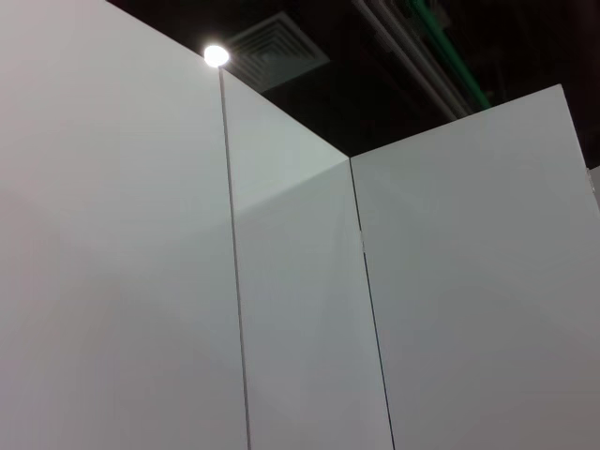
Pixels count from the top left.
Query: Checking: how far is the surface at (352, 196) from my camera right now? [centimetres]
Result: 105.3
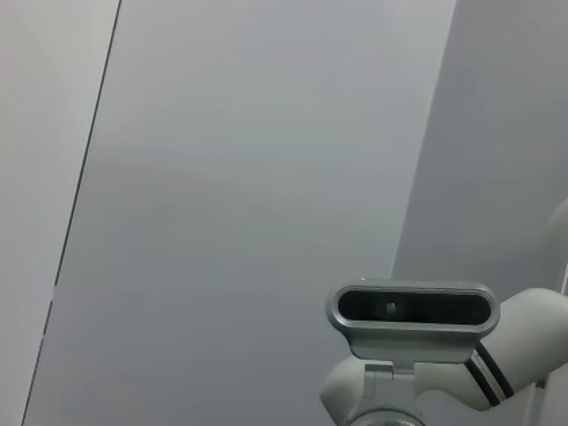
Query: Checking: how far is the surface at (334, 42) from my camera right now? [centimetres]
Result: 94.2
